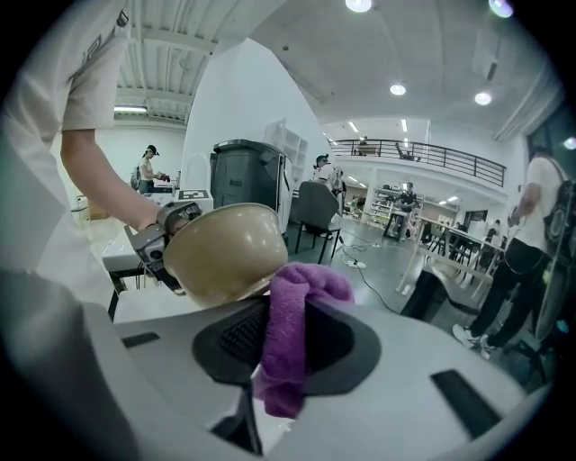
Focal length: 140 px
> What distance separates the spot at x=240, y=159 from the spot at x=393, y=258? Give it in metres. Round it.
around 2.3 metres
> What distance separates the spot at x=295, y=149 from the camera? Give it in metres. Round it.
around 2.3 metres
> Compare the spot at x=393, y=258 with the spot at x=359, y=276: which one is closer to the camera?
the spot at x=359, y=276
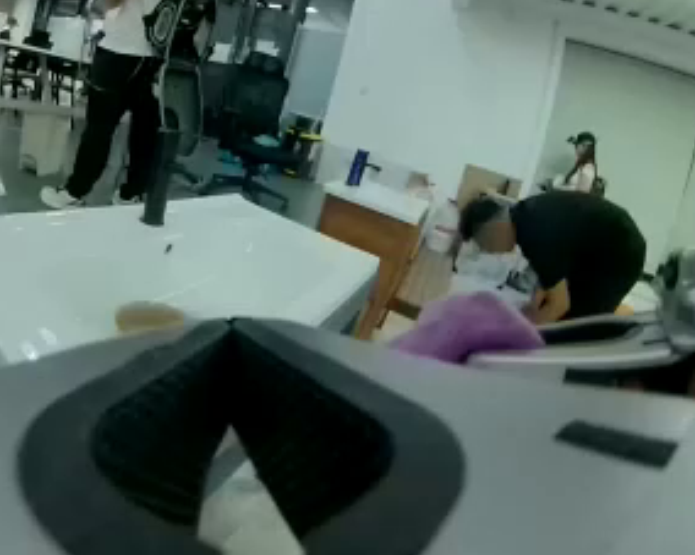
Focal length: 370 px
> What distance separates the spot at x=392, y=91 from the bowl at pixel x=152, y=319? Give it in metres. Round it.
around 3.7 metres
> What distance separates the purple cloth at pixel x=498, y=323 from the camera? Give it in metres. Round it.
around 0.2 metres
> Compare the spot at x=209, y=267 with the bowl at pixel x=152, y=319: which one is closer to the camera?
the bowl at pixel x=152, y=319
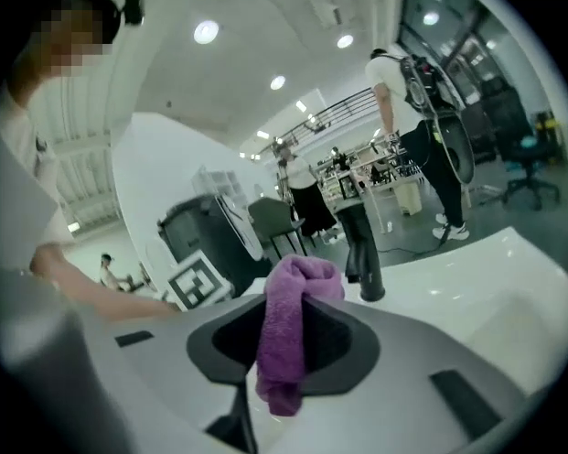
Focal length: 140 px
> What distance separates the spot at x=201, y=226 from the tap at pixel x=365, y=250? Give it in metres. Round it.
around 1.0 metres
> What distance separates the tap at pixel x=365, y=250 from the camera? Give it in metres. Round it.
around 0.2 metres
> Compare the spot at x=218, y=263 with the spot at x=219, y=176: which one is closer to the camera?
the spot at x=218, y=263
